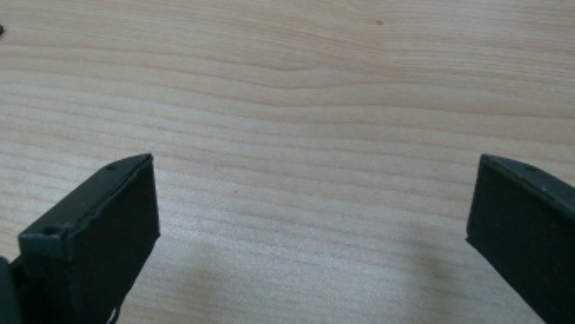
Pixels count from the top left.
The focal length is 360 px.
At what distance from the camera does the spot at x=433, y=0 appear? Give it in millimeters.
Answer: It's 169 millimeters away.
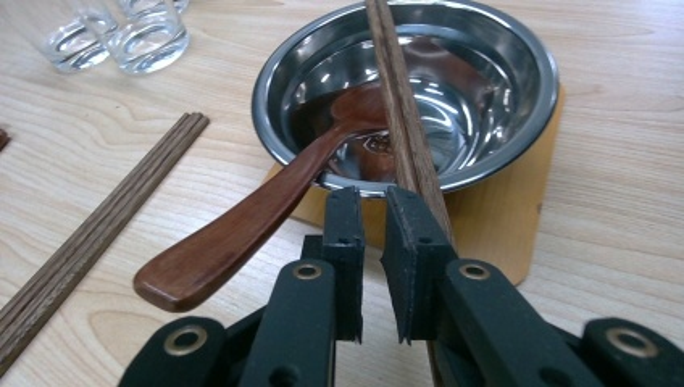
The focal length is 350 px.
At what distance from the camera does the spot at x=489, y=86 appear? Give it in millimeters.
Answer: It's 177 millimeters away.
